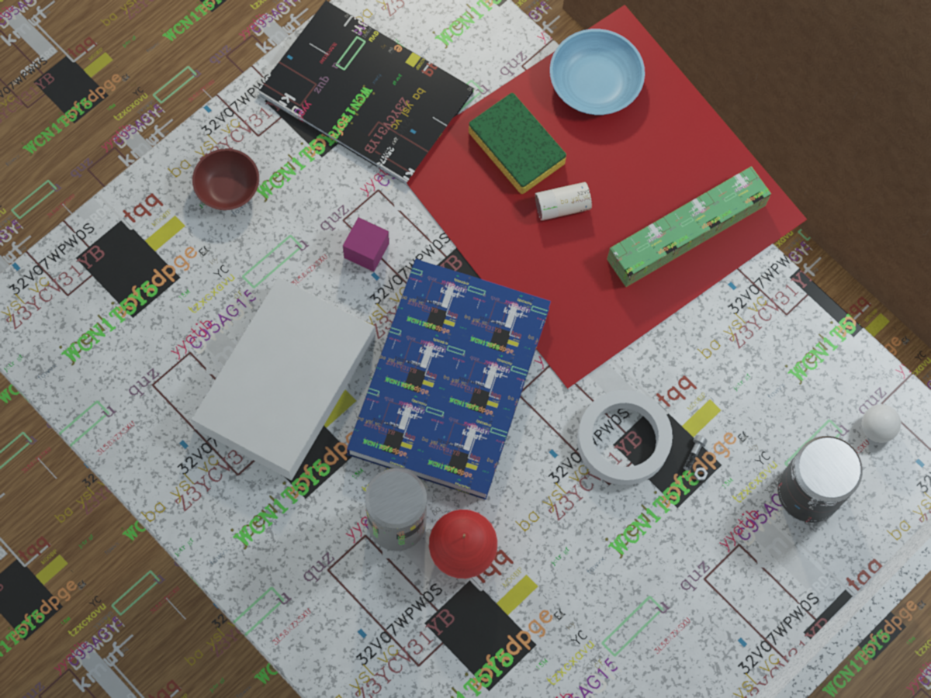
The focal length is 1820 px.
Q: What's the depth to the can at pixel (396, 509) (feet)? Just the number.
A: 6.3
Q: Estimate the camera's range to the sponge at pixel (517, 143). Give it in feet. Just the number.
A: 7.1
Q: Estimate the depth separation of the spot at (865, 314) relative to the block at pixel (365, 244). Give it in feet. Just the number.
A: 2.3
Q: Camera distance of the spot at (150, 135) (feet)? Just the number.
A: 9.5
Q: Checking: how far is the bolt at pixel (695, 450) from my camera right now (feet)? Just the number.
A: 6.8
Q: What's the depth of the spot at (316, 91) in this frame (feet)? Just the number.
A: 7.2
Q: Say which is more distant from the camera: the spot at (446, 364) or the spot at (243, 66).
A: spot at (243, 66)
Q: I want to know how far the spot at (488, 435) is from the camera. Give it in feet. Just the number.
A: 6.8
